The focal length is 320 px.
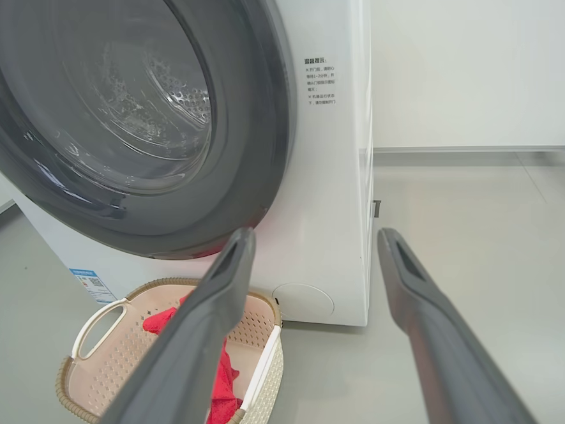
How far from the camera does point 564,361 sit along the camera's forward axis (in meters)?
0.43

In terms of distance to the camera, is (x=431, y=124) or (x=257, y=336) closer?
(x=257, y=336)

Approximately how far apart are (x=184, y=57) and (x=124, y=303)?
0.38 metres

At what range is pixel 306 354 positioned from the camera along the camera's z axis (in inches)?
20.80

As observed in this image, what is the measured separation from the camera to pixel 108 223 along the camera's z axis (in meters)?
0.46

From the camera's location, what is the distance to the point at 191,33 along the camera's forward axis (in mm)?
294

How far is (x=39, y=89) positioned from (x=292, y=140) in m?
0.36

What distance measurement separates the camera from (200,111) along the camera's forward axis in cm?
40.3

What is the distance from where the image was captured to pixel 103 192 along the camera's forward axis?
0.47 metres

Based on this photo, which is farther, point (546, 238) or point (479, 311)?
point (546, 238)

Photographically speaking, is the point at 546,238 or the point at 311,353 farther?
the point at 546,238

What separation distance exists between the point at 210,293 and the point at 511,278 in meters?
0.70

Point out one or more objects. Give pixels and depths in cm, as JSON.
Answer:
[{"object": "basket", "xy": [106, 368], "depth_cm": 46.9}]

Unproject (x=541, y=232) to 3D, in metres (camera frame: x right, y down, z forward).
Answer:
(0.589, 0.046, 0.663)

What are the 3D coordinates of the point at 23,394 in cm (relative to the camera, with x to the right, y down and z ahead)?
(-47.5, 33.3, 55.8)

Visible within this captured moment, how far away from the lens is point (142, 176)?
46.4 cm

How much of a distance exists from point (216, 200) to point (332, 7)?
0.760ft

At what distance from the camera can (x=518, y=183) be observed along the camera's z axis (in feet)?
2.75
